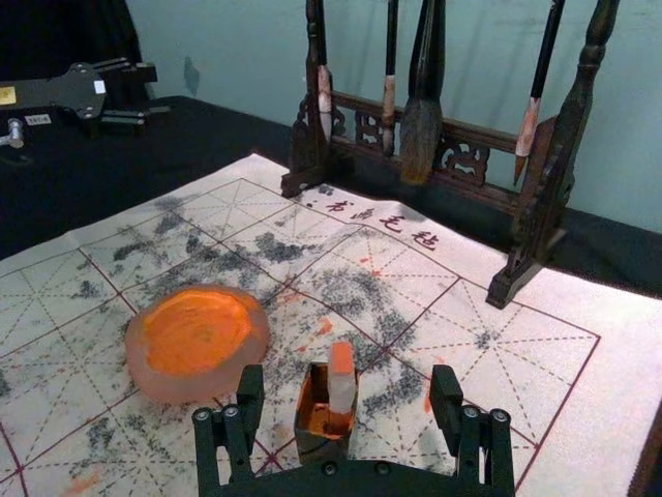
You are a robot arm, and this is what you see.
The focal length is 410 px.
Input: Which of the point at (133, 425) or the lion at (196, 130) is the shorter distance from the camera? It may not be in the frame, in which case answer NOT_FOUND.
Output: NOT_FOUND
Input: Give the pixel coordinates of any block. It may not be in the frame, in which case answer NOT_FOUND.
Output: (341, 380)
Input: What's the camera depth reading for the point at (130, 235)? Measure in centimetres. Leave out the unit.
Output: 41.0
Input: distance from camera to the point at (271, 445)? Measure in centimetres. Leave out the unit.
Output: 22.1
